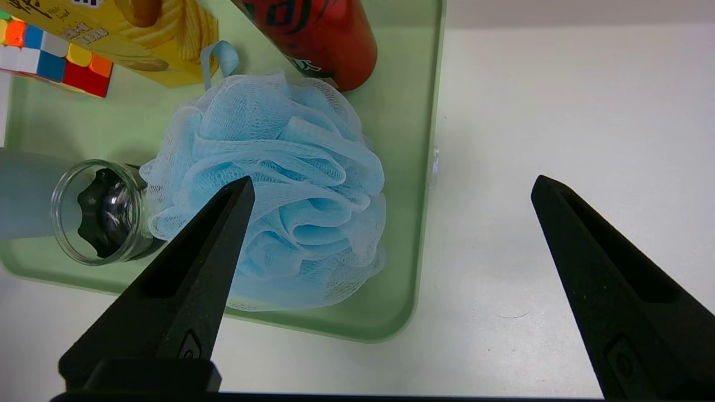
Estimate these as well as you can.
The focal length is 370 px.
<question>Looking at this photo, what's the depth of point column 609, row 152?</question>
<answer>Close to 235 millimetres.</answer>
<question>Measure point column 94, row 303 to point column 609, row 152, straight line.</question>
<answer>Approximately 418 millimetres.</answer>
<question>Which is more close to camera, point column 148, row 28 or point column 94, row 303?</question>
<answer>Point column 148, row 28 is closer.</answer>
